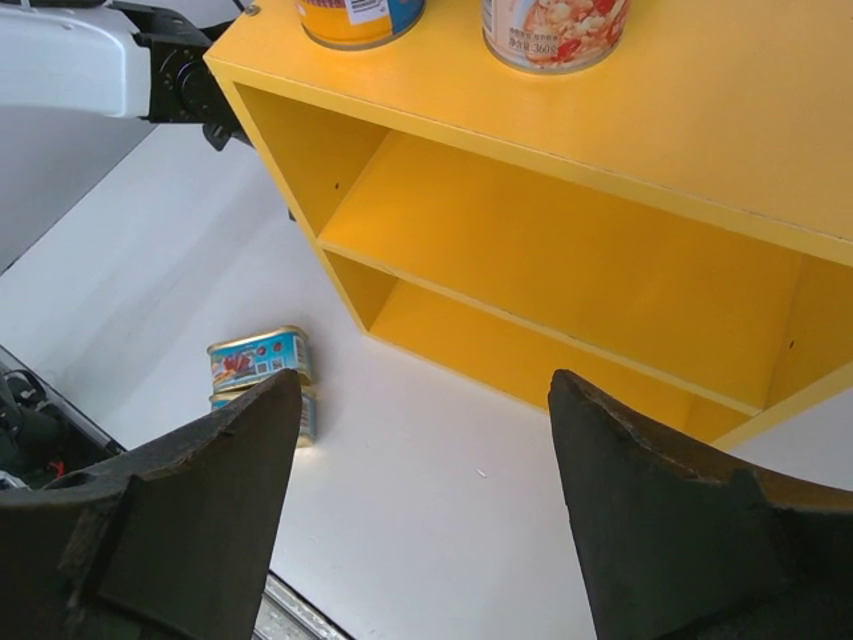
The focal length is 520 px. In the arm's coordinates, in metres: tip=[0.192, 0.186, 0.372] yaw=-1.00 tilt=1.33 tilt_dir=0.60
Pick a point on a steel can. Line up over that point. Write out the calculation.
Steel can: at (547, 36)
Spot straight below the gripper: (473, 506)
Offset right in the image ≈ 0.050 m
Offset up in the image ≈ 0.146 m
Image right, in the arm's axes = (cos(yaw), sin(yaw)) = (cos(-1.00), sin(-1.00)) = (0.540, -0.841)
Image up, in the arm's axes = (-sin(yaw), cos(yaw)) = (0.841, 0.540)
Move = offset right · image right + offset up · image up = 0.050 · (0.540, -0.841) + 0.146 · (0.841, 0.540) = (0.150, 0.037) m
New position = tip + move = (0.192, 0.186) + (0.150, 0.037) = (0.342, 0.223) m
Length of the move = √(0.150² + 0.037²) = 0.154 m
Lined up to begin with (within 0.02 m)? 0.154 ≥ 0.02, so no
